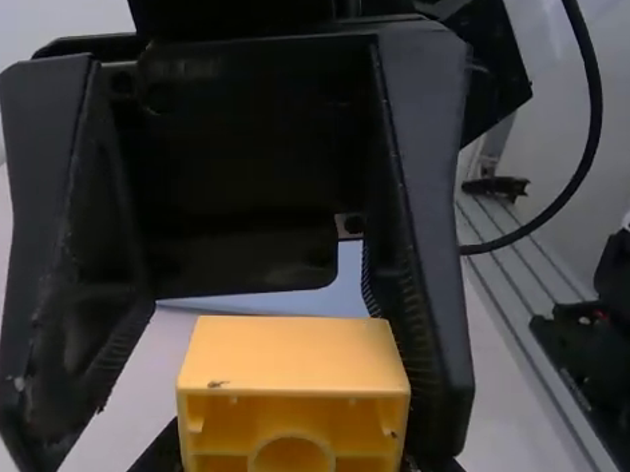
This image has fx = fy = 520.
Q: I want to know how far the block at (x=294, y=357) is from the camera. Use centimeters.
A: The distance from the camera to the block at (x=294, y=357) is 7.6 cm.
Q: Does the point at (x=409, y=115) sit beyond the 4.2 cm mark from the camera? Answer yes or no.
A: yes
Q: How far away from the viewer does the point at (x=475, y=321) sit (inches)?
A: The distance from the camera to the point at (x=475, y=321) is 24.5 in.
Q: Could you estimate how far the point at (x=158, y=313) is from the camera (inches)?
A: Looking through the camera, the point at (x=158, y=313) is about 20.8 in away.
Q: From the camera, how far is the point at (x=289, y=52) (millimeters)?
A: The point at (x=289, y=52) has a depth from the camera of 116 mm.
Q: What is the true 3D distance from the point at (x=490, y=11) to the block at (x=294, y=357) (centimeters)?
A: The distance from the point at (x=490, y=11) to the block at (x=294, y=357) is 18.8 cm.
